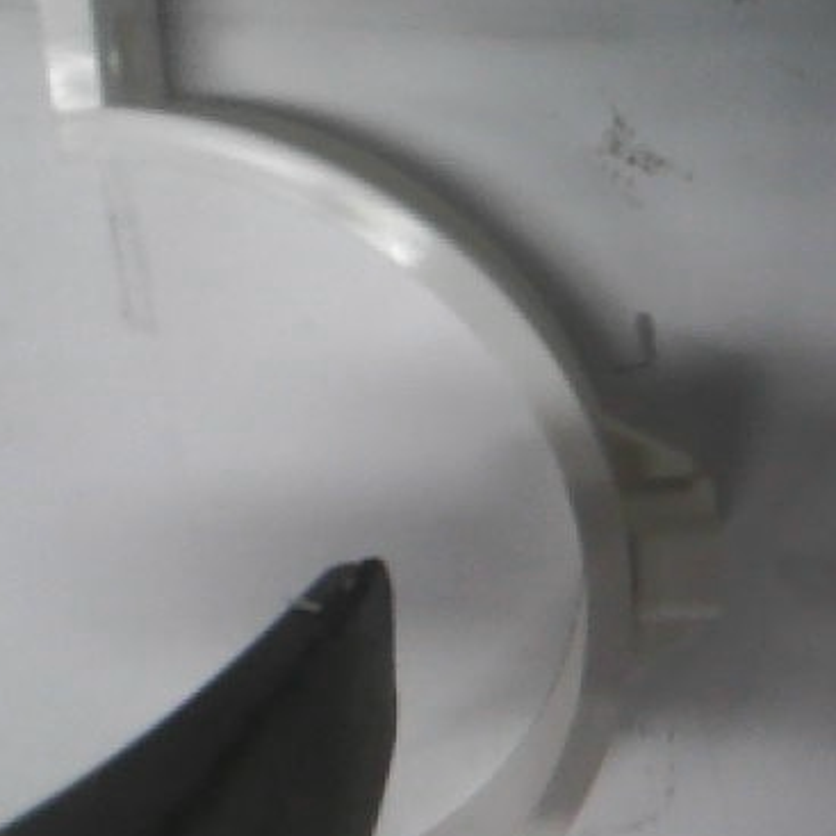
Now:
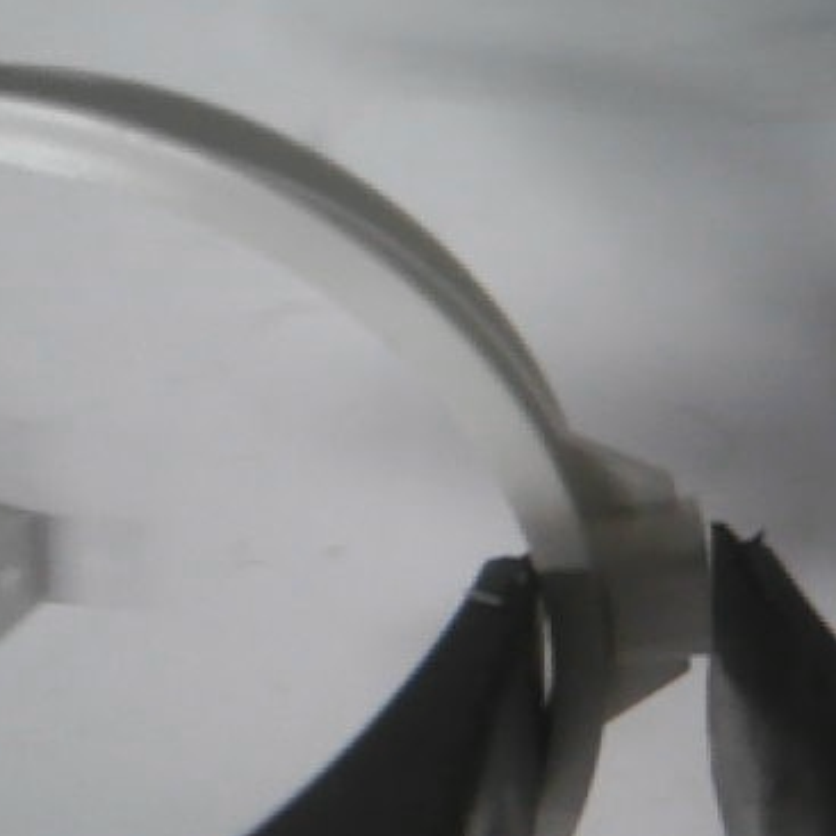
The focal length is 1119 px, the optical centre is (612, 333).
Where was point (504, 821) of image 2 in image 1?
on the gripper
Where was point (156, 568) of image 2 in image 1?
out of view
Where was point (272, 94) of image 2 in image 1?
out of view
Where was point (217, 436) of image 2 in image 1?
out of view
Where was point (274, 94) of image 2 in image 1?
out of view
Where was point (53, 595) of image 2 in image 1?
out of view
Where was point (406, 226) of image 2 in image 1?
moved
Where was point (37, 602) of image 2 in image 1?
out of view
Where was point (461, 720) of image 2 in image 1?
on the gripper
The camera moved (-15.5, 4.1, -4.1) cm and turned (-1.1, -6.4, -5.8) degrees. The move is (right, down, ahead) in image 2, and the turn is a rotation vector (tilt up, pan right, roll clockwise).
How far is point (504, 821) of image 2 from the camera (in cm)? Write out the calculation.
In image 1: it moves with the camera, so can't triangulate
Depth ≈ 8.4 cm
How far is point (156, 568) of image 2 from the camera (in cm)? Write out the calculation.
In image 1: out of view, so can't triangulate
Depth ≈ 23.6 cm
